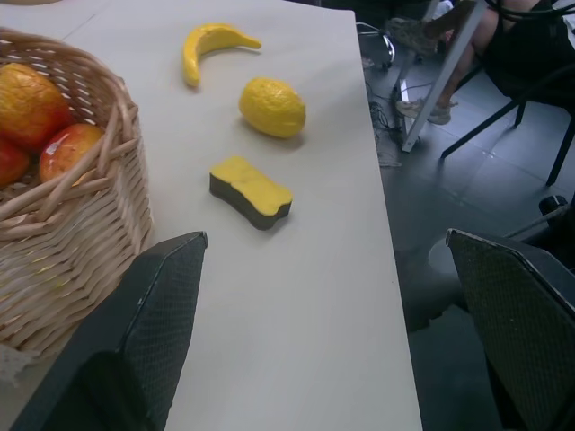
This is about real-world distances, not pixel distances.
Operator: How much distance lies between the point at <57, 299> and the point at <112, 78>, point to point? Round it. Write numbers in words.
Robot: Twelve centimetres.
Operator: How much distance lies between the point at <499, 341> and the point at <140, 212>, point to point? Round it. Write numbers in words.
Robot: Nineteen centimetres.
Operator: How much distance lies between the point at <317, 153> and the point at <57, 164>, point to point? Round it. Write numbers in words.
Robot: Twenty-three centimetres.
